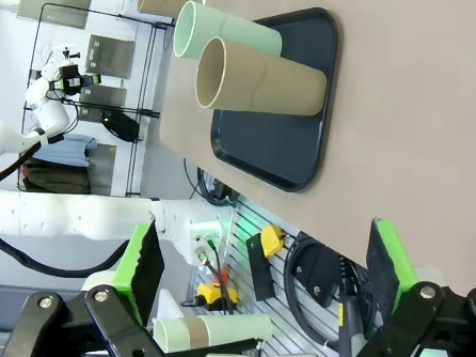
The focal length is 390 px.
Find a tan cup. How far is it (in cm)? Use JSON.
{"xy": [239, 77], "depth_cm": 42.5}
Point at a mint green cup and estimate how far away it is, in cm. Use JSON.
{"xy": [202, 24], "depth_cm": 52.7}
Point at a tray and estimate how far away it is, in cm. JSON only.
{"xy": [272, 146], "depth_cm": 60.5}
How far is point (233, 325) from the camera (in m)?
0.730
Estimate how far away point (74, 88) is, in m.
1.012
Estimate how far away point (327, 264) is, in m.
0.652
